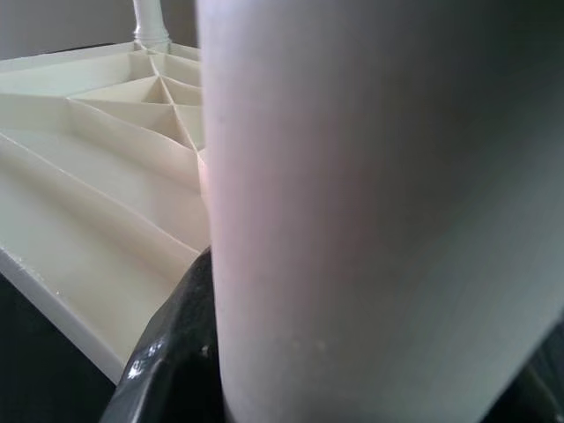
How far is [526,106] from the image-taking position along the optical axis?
0.042 metres

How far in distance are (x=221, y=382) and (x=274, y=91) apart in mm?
49

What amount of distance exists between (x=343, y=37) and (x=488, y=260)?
0.119 feet

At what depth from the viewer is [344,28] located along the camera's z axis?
0.135ft

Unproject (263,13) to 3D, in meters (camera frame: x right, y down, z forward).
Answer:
(-0.002, -0.023, 0.043)

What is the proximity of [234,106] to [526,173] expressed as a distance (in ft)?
0.129

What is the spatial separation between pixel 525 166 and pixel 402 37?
23 mm

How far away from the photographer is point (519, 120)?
0.043 meters

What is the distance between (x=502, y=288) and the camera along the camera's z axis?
0.053 meters

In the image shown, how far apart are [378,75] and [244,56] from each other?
0.056ft

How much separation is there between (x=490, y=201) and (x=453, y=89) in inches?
0.62

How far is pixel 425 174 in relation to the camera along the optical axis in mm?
45

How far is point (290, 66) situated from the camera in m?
0.044

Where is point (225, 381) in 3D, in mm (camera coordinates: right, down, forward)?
(-10, 30, 61)

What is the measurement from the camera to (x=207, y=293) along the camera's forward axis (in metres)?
0.065

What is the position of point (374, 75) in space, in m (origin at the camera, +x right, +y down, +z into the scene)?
(0.011, -0.016, 0.042)

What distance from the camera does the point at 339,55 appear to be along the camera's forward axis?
0.139 feet

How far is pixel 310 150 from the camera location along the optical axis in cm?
4.7
